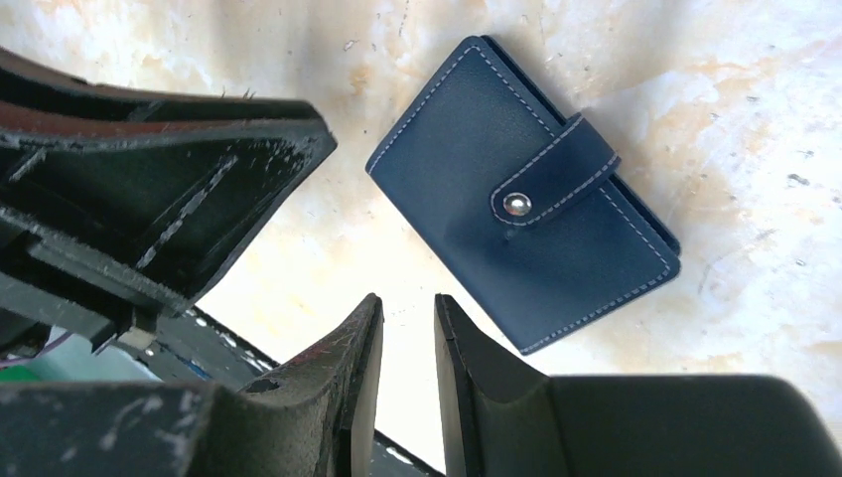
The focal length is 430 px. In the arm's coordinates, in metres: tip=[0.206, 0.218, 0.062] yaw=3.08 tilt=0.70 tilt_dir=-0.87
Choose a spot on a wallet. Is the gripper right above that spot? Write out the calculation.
Wallet: at (492, 171)
Where the gripper would land: (454, 263)
Error right in the image ≈ 0.015 m
Error up in the image ≈ 0.041 m
Image right, in the arm's axes = (cos(yaw), sin(yaw)) = (cos(3.08), sin(3.08)) = (-0.998, 0.062)
Image up, in the arm's axes = (-sin(yaw), cos(yaw)) = (-0.062, -0.998)
Move = error right × image right + error up × image up = 0.015 × (-0.998, 0.062) + 0.041 × (-0.062, -0.998) = (-0.018, -0.040) m
New position = tip + move = (0.206, 0.218) + (-0.018, -0.040) = (0.188, 0.178) m
Distance to move = √((-0.018)² + (-0.040)²) = 0.044 m
Lined up (within 0.02 m)? 0.044 ≥ 0.02, so no
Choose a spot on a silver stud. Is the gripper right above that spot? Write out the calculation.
Silver stud: at (515, 201)
Where the gripper would land: (454, 263)
Error right in the image ≈ 0.025 m
Error up in the image ≈ 0.033 m
Image right, in the arm's axes = (cos(yaw), sin(yaw)) = (cos(3.08), sin(3.08)) = (-0.998, 0.062)
Image up, in the arm's axes = (-sin(yaw), cos(yaw)) = (-0.062, -0.998)
Move = error right × image right + error up × image up = 0.025 × (-0.998, 0.062) + 0.033 × (-0.062, -0.998) = (-0.027, -0.031) m
New position = tip + move = (0.206, 0.218) + (-0.027, -0.031) = (0.179, 0.187) m
Distance to move = √((-0.027)² + (-0.031)²) = 0.041 m
Lined up (within 0.02 m)? 0.041 ≥ 0.02, so no
